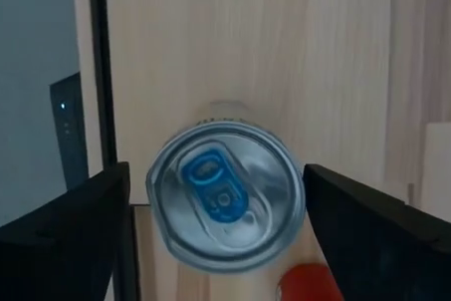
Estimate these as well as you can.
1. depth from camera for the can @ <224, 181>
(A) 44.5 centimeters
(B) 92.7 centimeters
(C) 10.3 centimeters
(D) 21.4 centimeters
C
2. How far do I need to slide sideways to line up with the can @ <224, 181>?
0.1 centimeters to the left
